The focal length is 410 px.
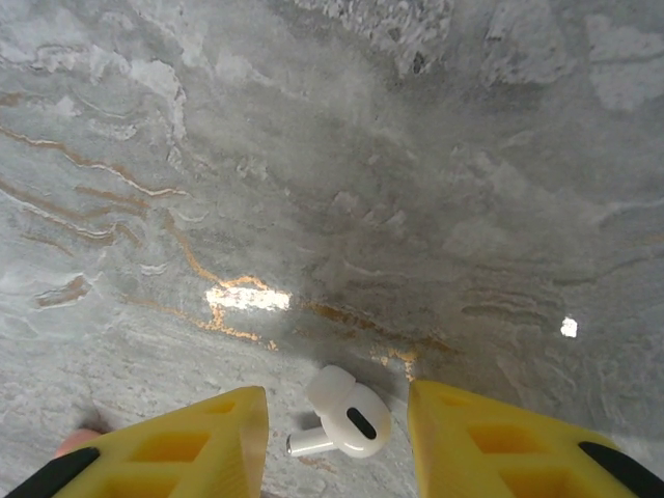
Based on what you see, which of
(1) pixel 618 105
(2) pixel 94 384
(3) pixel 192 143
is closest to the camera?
(1) pixel 618 105

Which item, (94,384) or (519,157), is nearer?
(519,157)

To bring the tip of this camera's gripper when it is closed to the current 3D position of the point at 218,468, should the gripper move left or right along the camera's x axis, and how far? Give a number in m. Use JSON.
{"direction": "left", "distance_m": 0.018}

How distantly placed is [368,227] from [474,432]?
0.044 metres

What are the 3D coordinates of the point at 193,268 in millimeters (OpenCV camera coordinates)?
(-36, 5, 105)

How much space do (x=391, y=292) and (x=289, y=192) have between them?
0.032 m

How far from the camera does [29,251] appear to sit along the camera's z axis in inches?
4.71

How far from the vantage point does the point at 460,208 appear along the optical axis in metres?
0.082

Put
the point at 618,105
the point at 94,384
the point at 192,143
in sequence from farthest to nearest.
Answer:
the point at 94,384
the point at 192,143
the point at 618,105

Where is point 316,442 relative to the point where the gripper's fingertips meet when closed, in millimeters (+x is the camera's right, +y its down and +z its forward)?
(-5, 16, 14)

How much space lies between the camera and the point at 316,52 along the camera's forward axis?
0.079 metres

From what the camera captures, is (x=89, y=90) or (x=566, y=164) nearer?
(x=566, y=164)

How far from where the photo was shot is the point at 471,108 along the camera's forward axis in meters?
0.075

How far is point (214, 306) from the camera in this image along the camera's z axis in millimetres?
108

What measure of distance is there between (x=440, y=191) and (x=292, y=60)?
40 millimetres

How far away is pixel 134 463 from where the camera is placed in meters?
0.061

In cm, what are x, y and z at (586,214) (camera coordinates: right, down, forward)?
(4.8, -0.7, 7.6)

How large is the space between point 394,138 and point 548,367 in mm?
60

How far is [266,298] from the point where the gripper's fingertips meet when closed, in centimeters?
3.1

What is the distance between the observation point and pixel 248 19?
80 millimetres

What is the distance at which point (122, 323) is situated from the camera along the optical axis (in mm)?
119

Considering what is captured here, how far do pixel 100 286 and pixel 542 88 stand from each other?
12.1cm

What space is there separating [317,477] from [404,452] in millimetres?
30

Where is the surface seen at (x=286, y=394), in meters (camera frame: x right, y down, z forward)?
(-0.013, 0.040, 0.112)

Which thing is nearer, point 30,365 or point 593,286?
point 593,286

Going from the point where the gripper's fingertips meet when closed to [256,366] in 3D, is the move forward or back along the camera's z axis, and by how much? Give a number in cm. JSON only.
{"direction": "forward", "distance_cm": 1.8}

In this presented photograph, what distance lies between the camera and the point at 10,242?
120 mm
